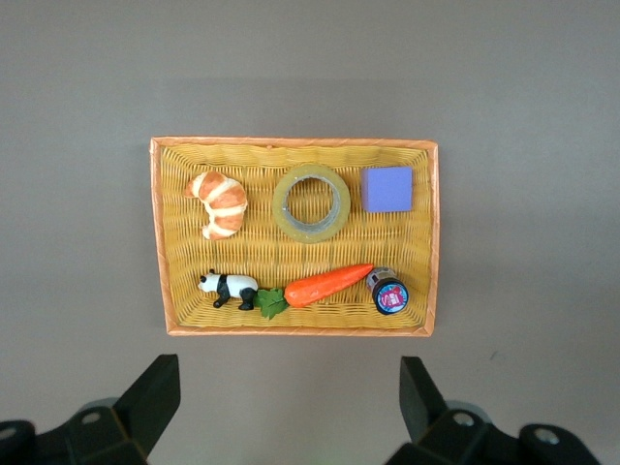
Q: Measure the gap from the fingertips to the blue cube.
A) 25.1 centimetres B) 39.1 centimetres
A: B
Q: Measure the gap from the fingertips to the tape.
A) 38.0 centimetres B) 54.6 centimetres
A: A
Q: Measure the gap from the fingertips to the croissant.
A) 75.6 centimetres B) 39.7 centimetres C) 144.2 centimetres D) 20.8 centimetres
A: B
